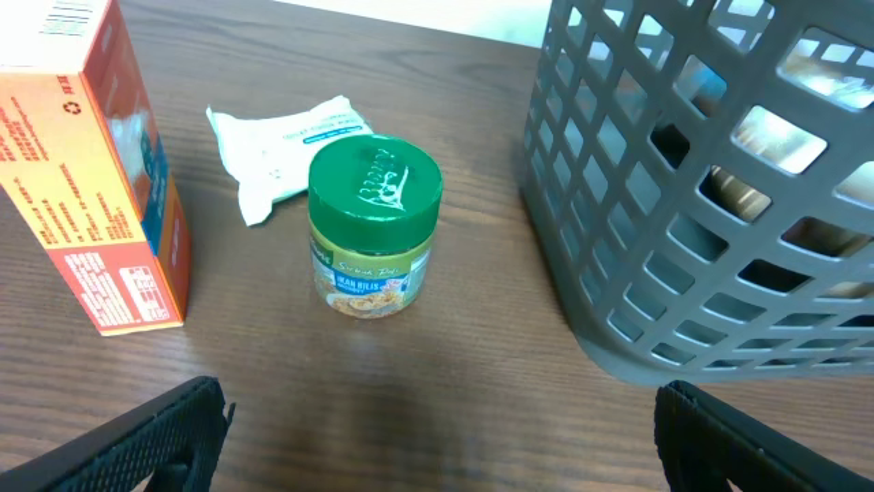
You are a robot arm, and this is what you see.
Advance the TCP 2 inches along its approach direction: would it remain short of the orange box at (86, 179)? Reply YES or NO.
YES

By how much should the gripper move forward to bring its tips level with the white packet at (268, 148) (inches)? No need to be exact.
9 inches

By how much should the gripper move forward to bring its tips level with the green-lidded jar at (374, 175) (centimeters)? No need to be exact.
14 centimeters

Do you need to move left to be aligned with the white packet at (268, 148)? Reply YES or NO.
YES

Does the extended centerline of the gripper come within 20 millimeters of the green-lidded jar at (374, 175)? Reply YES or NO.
NO

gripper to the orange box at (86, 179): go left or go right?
Left

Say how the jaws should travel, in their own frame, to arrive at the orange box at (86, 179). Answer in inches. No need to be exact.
Left: 5 inches, up: 1 inch, forward: 3 inches

